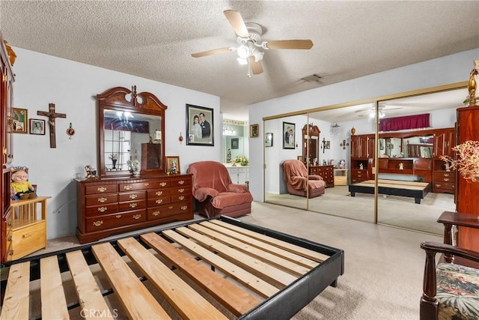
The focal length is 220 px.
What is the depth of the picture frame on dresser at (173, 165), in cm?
414.8
